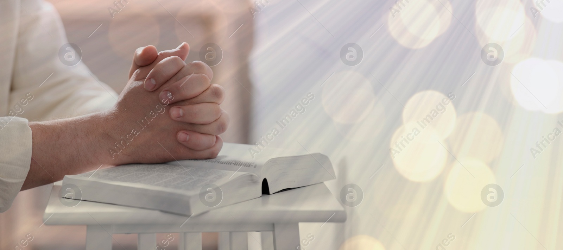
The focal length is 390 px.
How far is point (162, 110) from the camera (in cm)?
51.5
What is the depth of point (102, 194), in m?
0.353
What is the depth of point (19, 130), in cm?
41.4
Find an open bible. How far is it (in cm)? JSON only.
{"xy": [202, 181], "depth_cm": 35.9}
